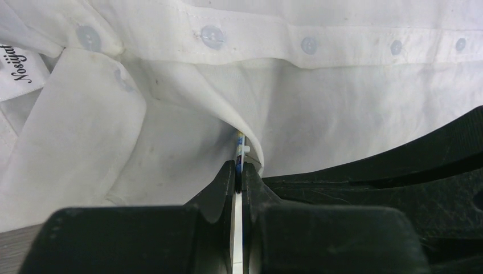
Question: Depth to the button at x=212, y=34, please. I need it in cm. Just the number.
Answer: 13.4

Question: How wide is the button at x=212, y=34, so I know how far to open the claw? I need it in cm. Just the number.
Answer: 1.3

